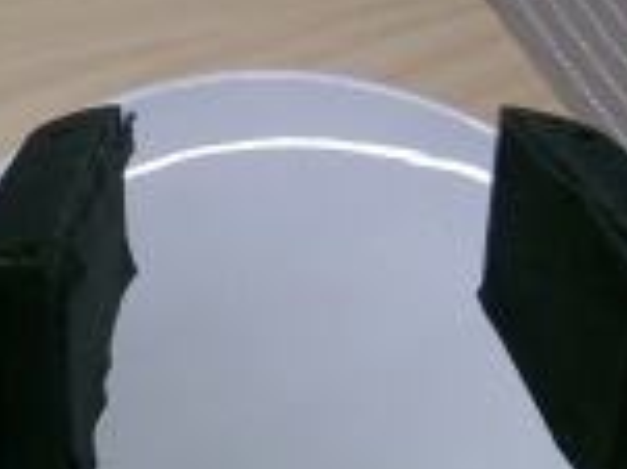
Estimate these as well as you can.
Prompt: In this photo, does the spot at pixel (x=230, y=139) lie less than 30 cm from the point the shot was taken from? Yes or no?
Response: yes

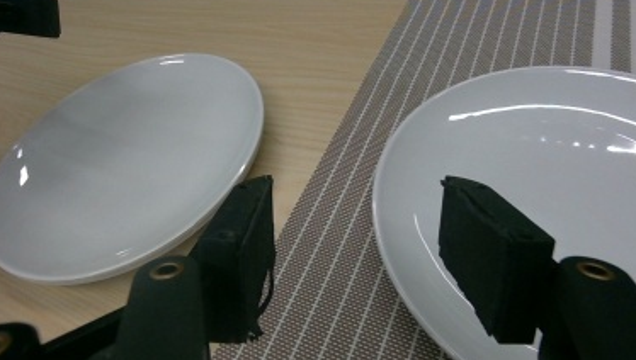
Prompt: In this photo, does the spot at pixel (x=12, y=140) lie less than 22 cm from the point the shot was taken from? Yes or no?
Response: no

